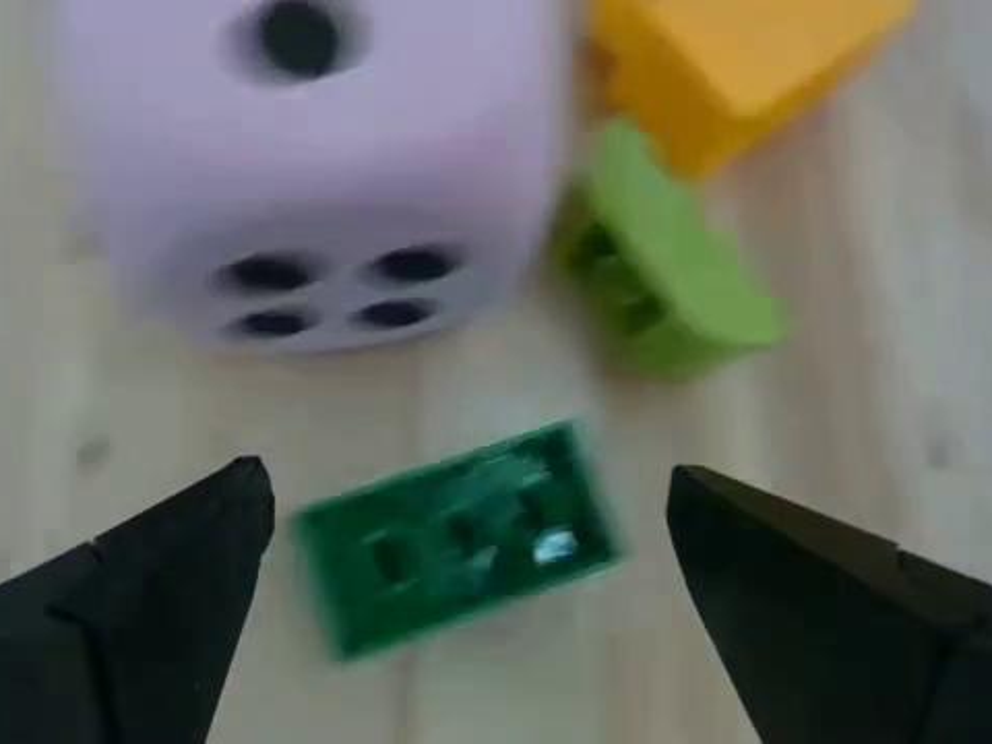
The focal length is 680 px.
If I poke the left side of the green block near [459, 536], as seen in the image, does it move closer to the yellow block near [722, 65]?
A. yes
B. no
A
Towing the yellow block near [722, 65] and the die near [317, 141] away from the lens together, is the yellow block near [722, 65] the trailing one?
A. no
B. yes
A
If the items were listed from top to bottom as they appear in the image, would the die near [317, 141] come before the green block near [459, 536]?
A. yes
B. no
A
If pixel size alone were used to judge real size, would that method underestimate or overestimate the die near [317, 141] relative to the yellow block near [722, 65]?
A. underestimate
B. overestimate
B
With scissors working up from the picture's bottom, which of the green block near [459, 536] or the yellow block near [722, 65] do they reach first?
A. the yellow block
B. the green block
B
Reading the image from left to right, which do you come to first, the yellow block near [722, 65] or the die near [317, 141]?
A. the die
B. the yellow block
A
